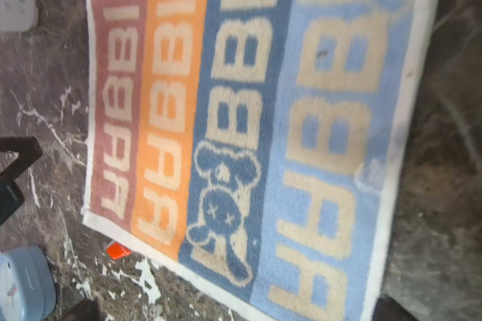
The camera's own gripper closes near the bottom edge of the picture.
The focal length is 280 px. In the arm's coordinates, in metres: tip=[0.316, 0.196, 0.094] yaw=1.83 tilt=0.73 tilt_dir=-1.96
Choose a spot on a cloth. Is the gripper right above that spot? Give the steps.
Cloth: at (260, 8)
Where the gripper would land: (316, 241)
Gap right in the picture ≈ -0.034 m
Gap up in the picture ≈ 0.127 m
Picture right, in the arm's axes = (cos(yaw), sin(yaw)) = (cos(1.83), sin(1.83)) = (-0.256, 0.967)
Picture up, in the arm's axes = (-sin(yaw), cos(yaw)) = (-0.967, -0.256)
Move = gap right × picture right + gap up × picture up = -0.034 × (-0.256, 0.967) + 0.127 × (-0.967, -0.256) = (-0.114, -0.065) m
Goal = tip + move = (0.316, 0.196) + (-0.114, -0.065) = (0.202, 0.131) m
Distance to move = √((-0.114)² + (-0.065)²) = 0.131 m
Lined up (within 0.02 m)? 0.131 ≥ 0.02, so no
